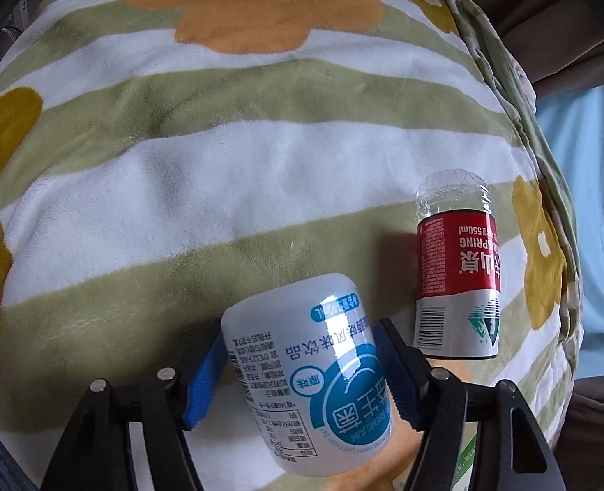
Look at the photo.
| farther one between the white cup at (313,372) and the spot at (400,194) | The spot at (400,194) |
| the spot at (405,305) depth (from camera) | 6.3 in |
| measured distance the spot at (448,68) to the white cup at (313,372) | 15.6 in |
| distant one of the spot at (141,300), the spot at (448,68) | The spot at (448,68) |
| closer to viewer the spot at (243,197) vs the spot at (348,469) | The spot at (348,469) |
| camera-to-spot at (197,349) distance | 3.4 in |
